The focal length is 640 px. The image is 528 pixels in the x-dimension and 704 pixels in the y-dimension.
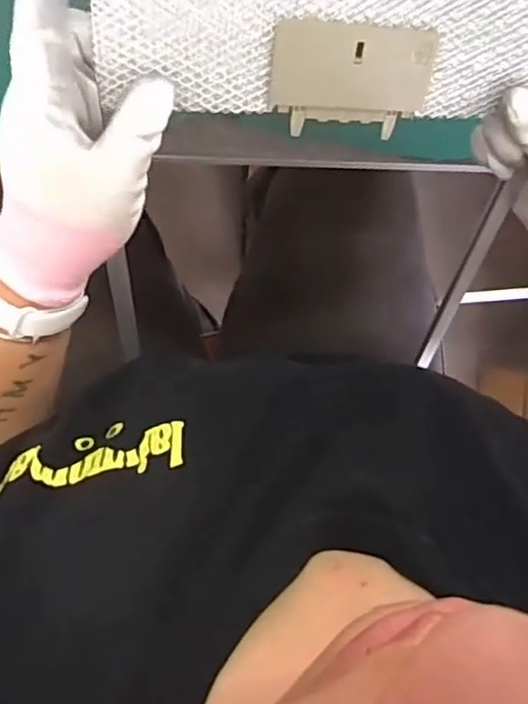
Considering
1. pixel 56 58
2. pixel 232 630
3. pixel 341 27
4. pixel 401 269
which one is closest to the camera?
pixel 232 630

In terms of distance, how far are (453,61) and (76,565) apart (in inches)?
11.84

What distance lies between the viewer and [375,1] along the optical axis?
0.996 feet

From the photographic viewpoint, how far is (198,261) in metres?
1.301

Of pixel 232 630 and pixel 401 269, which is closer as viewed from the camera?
pixel 232 630

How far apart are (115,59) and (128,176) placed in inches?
2.07

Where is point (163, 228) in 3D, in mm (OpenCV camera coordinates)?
(-198, -245, 1275)

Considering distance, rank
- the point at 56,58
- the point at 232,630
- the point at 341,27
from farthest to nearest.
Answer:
1. the point at 341,27
2. the point at 56,58
3. the point at 232,630

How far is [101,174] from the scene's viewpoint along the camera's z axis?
309mm

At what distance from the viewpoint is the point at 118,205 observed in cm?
31.8

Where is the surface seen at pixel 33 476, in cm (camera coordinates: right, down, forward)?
(-10.6, 5.8, 30.4)

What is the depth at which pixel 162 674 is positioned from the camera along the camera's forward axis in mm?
229

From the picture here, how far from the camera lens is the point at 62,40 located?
0.282 meters

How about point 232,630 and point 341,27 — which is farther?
point 341,27

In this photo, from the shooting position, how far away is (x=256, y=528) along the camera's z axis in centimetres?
27.9

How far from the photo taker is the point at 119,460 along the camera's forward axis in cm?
31.1

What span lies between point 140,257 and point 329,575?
50.1 centimetres

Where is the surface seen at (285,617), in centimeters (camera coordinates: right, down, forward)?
(0.9, 10.5, 25.7)

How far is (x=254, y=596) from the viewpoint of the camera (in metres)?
0.259

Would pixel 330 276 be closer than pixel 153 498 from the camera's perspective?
No

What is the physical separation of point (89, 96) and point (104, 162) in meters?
0.031

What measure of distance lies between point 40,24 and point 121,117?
50 millimetres

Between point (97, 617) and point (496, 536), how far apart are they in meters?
0.167
